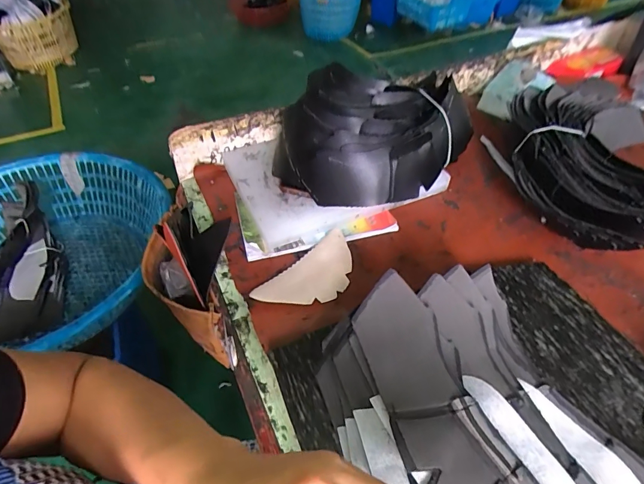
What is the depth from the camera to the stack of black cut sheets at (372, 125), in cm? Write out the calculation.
Edge pixels: (279, 134), (472, 134)
Real size across the line of sight: about 28.0 cm
Size in pixels = 472 - 279 = 193 px
Focal length: about 400 px
Depth = focal length * real size / size in pixels = 400 * 28.0 / 193 = 58.0 cm
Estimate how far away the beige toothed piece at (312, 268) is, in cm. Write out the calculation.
Edge pixels: (250, 298), (340, 230)
Real size across the line of sight: about 14.0 cm
Size in pixels = sqrt((340 - 250)^2 + (298 - 230)^2) = 113 px
Depth = focal length * real size / size in pixels = 400 * 14.0 / 113 = 49.6 cm
